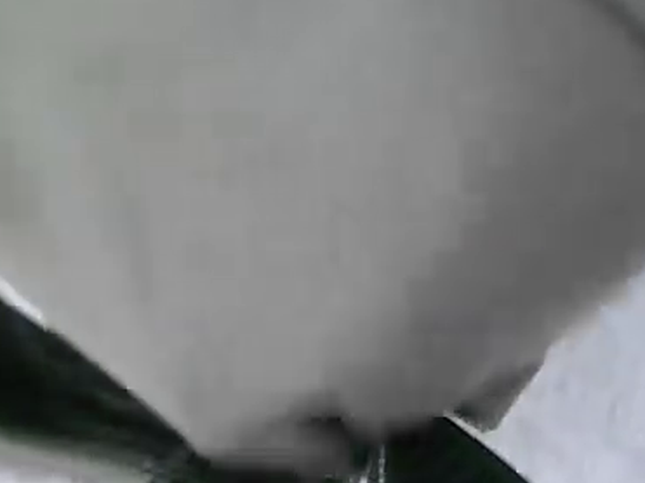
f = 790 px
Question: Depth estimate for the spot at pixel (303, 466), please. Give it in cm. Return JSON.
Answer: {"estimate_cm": 11}

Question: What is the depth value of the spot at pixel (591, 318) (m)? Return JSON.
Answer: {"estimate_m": 0.15}

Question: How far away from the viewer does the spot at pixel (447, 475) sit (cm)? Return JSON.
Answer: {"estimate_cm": 11}

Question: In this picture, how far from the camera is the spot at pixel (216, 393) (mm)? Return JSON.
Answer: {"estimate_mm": 123}

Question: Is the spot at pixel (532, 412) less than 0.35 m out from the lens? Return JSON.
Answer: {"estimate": true}

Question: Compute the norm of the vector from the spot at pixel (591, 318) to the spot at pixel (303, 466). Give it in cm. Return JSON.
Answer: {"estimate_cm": 7}

